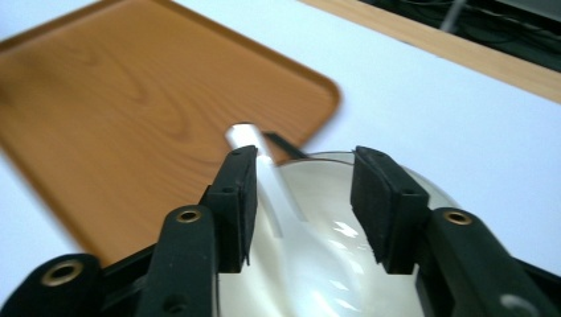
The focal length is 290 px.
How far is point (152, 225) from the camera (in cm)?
22.6
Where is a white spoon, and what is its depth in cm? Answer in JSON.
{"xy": [324, 295], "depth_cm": 17.0}
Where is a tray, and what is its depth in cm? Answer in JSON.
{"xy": [131, 79], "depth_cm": 32.3}
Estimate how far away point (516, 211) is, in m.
0.233
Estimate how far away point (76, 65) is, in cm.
33.8
